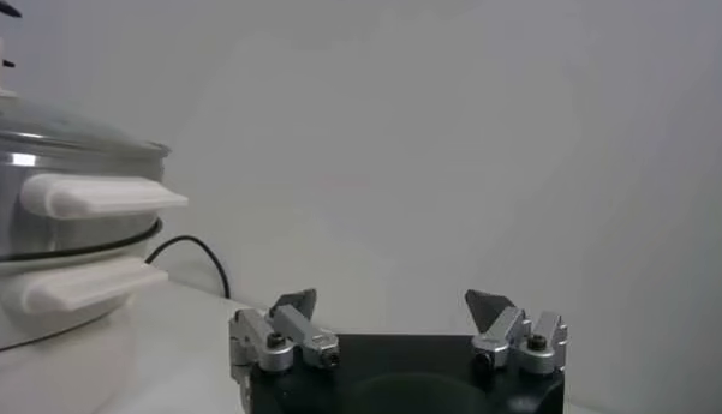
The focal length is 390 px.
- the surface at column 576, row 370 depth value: 48 centimeters
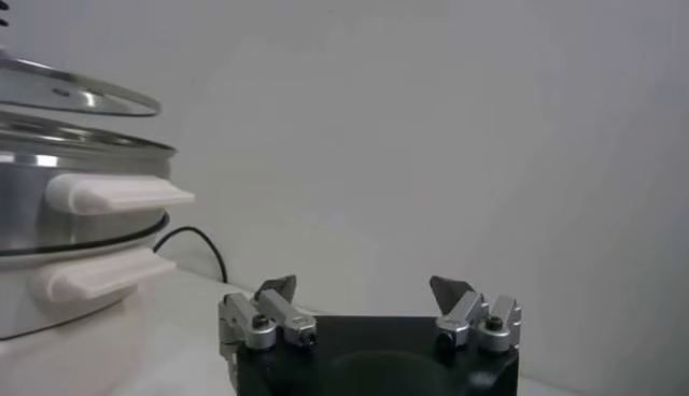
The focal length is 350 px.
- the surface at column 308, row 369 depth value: 13 centimeters
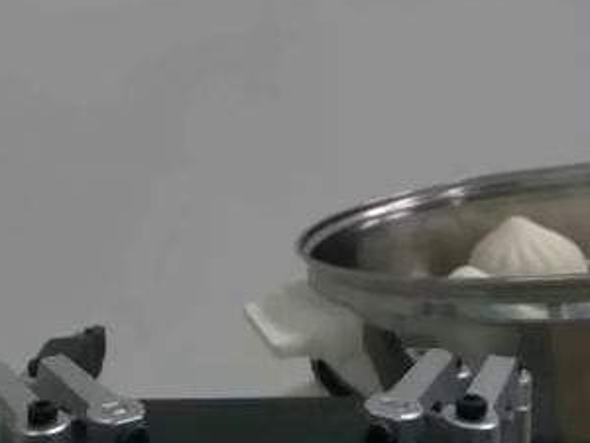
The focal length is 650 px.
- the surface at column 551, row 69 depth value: 74 centimeters
